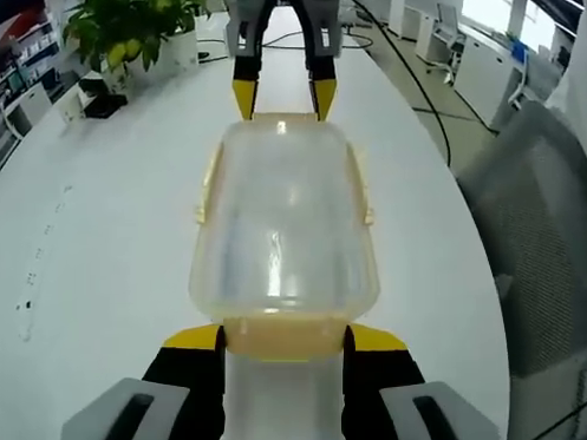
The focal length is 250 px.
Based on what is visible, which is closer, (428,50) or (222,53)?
(222,53)

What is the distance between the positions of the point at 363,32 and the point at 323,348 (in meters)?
4.682

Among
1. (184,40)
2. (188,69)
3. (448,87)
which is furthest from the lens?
(448,87)

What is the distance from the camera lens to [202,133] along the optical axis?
13.62 inches

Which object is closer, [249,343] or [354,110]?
[249,343]

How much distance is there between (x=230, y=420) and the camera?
5.81 inches

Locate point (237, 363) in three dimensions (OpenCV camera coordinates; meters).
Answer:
(-0.044, 0.119, 0.177)

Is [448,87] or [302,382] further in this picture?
[448,87]

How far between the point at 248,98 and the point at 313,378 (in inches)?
9.56

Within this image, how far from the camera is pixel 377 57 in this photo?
8.289 feet

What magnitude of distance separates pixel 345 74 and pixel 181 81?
37.4 centimetres

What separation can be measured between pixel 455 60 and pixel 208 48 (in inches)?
110.08

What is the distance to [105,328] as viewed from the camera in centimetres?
18.2

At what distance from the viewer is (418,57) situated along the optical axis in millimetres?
2699

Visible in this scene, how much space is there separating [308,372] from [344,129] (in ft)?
1.037

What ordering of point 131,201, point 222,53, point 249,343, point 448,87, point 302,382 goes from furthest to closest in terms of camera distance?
point 448,87 > point 222,53 > point 131,201 > point 302,382 > point 249,343

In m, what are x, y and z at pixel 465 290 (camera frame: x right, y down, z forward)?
(0.180, 0.075, 0.208)

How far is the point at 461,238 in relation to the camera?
243 mm

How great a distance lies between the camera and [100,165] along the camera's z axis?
31.7 cm

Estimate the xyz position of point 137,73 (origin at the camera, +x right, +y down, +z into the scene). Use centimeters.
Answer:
(-37.6, -35.3, 44.0)

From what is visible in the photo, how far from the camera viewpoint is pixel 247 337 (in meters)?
0.109

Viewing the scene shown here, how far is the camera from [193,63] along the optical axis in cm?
48.6

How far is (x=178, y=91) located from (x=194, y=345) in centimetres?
52.5
